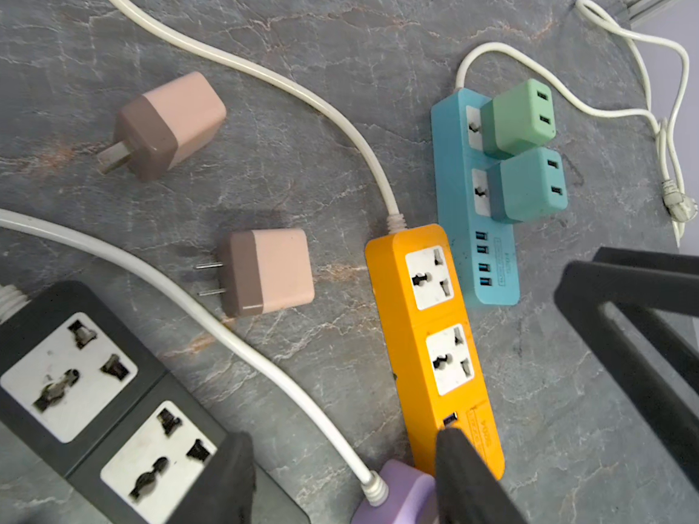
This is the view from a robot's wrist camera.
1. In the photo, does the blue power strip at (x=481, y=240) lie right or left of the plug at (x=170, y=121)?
right
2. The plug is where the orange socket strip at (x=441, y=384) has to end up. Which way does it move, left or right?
left
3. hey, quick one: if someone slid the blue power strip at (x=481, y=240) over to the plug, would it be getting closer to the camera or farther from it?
closer
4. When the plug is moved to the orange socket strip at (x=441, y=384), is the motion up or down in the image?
down
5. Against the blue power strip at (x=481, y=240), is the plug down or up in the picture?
up
